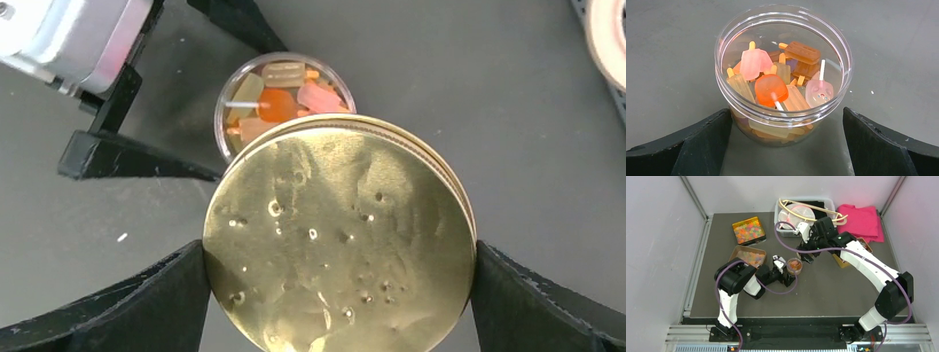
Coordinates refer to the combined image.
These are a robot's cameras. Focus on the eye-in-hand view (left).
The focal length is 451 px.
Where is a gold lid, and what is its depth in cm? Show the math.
Pixel: (340, 245)
Endpoints: (203, 245), (475, 245)
Size in pixels = 475 - 203 = 272 px
Real size ≈ 8.0 cm
Distance from the camera = focal length * real size / size in pixels = 451 * 8.0 / 272 = 13.3 cm
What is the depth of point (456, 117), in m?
0.328
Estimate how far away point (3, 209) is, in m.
0.304
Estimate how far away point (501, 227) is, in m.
0.340
